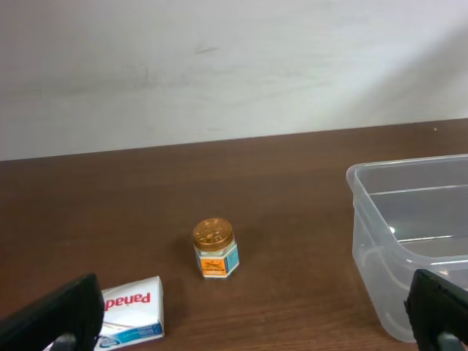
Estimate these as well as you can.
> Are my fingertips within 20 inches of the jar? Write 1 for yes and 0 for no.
1
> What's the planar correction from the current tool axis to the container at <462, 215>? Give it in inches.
right by 8.3; down by 4.3
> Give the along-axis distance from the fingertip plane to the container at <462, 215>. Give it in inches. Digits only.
8.1
